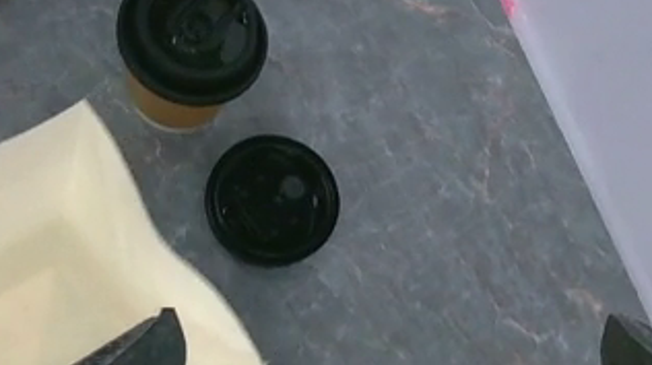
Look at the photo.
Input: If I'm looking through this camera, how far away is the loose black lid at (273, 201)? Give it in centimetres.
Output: 56.0
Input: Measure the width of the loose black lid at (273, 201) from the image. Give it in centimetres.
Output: 9.1
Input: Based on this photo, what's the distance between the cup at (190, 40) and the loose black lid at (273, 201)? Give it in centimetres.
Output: 13.2
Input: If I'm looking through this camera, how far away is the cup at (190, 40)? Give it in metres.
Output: 0.471
